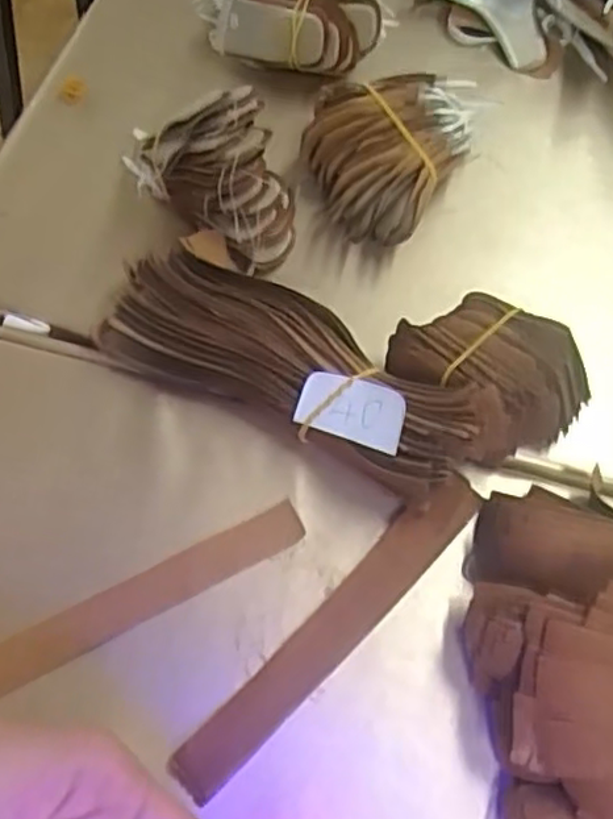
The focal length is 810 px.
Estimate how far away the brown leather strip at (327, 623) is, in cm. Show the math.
Opposite edges: (467, 483), (183, 788)
Physical size ≈ 17.7 cm
Size in pixels = √((467 − 183)² + (788 − 483)²) = 417 px
Depth = focal length × physical size ÷ size in pixels = 810 × 17.7 ÷ 417 = 34.4 cm
